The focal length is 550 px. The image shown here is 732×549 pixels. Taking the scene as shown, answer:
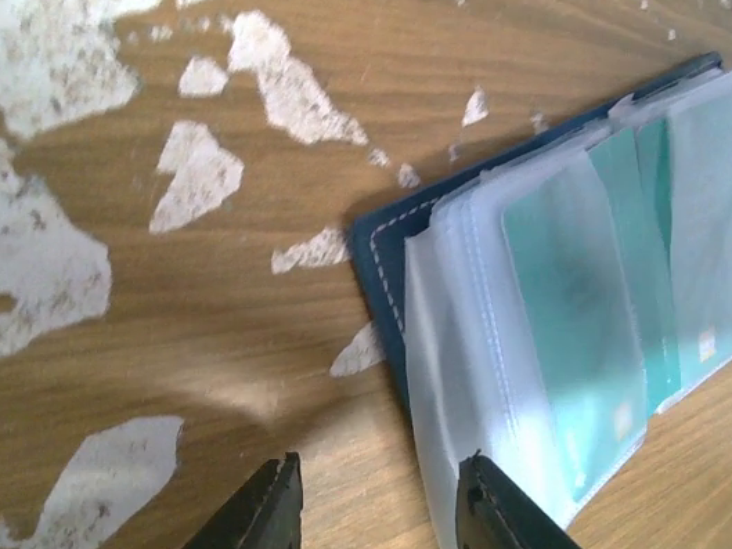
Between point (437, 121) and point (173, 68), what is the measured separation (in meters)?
0.055

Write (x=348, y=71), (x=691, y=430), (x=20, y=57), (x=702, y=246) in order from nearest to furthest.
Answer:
(x=20, y=57), (x=348, y=71), (x=702, y=246), (x=691, y=430)

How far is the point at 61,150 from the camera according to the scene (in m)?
0.078

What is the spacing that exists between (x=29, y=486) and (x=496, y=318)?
0.086 meters

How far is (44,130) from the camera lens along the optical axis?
76 millimetres

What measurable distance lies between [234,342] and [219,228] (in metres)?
0.020

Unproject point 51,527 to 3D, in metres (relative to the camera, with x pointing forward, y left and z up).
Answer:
(0.081, 0.048, -0.038)

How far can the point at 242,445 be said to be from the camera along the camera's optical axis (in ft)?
0.321

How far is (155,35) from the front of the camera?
0.084 meters

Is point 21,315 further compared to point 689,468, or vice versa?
point 689,468

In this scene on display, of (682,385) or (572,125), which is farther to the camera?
(682,385)

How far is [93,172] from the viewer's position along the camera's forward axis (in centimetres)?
8.0

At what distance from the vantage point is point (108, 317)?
0.083 metres

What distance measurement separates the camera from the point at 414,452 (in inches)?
4.82

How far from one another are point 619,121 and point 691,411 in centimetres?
13.0

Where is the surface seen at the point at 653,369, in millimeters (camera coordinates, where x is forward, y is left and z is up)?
(155, -84, -28)

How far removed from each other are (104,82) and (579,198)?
98 mm

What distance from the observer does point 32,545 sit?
8.0 centimetres

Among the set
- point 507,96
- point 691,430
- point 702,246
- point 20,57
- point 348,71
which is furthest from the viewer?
point 691,430

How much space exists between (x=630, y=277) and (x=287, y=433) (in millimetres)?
97

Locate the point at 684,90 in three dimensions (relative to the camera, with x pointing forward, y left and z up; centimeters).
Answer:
(15.1, -8.9, 5.1)

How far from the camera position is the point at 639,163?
138 mm
